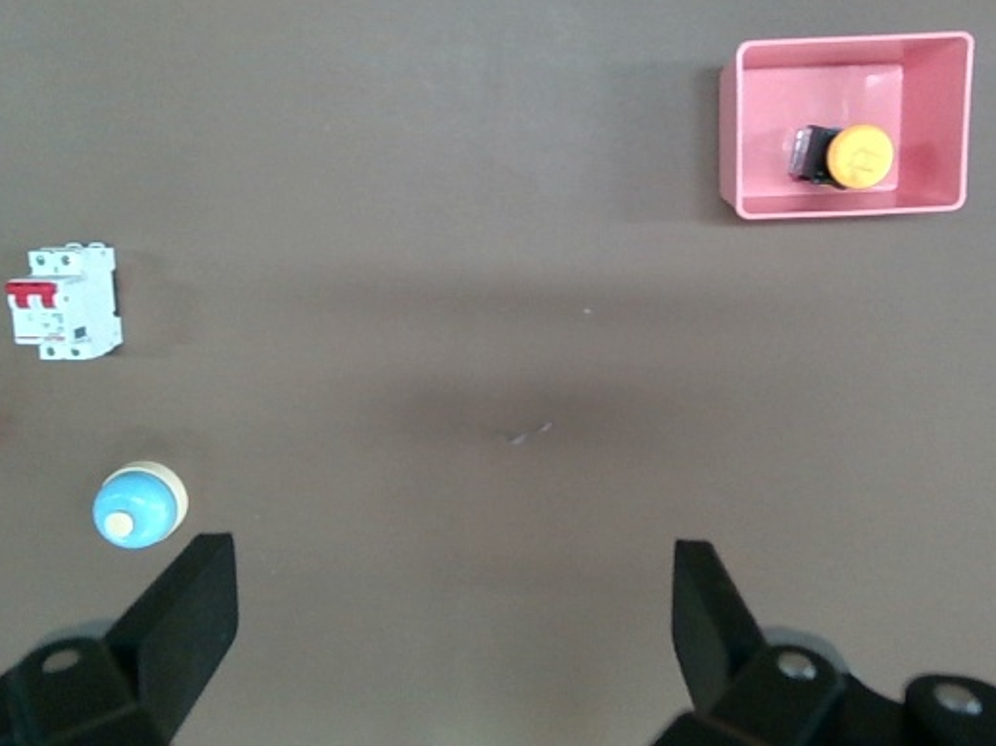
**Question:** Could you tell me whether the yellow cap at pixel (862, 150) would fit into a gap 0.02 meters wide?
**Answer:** no

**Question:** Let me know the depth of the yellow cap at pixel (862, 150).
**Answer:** About 44.8 centimeters from the camera.

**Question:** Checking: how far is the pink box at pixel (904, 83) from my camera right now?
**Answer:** That's 51.6 centimeters.

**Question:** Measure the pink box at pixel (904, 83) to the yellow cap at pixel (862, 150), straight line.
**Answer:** roughly 11.0 centimeters

